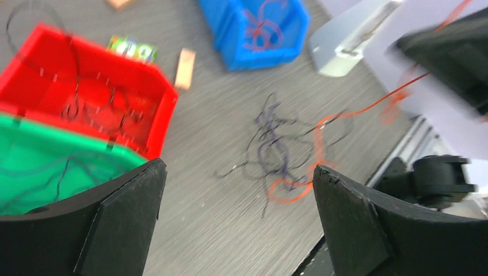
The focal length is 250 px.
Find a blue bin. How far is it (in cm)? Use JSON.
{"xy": [258, 27], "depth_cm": 54.1}
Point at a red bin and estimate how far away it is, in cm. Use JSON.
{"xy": [102, 95], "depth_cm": 36.7}
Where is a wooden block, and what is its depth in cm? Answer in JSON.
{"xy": [187, 56], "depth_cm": 43.9}
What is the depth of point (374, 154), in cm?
57.0
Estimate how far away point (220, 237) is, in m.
0.368
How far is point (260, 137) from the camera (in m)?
0.459
